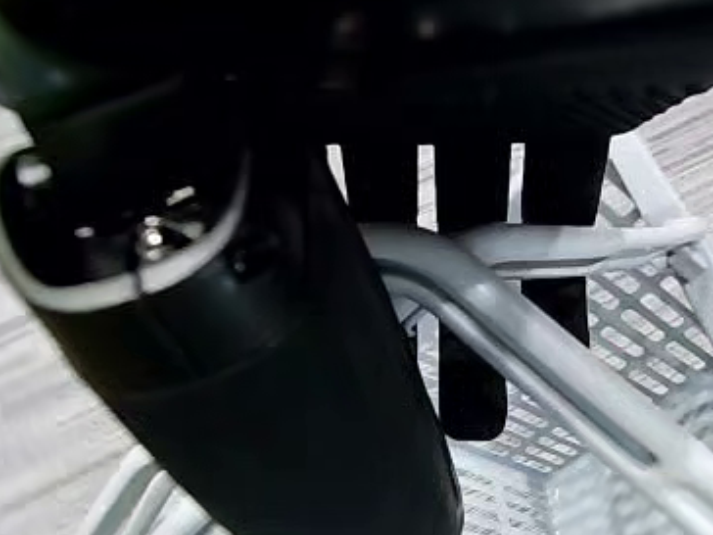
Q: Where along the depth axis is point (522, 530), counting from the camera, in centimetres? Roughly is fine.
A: It's roughly 34 cm from the lens.
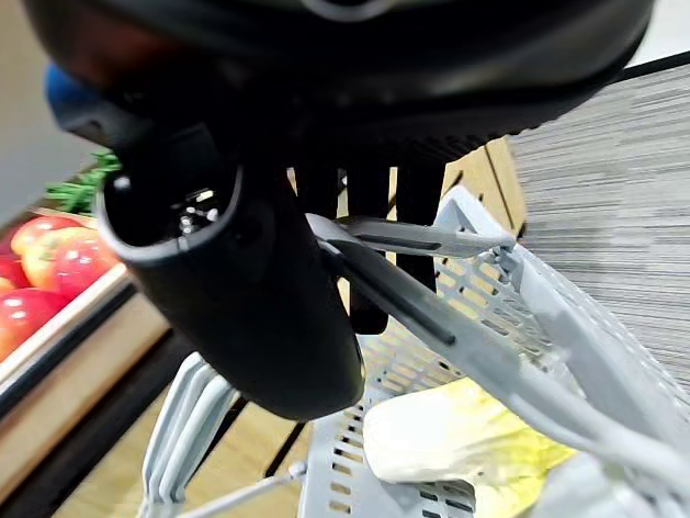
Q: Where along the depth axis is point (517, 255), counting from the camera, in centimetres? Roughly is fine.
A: It's roughly 16 cm from the lens.
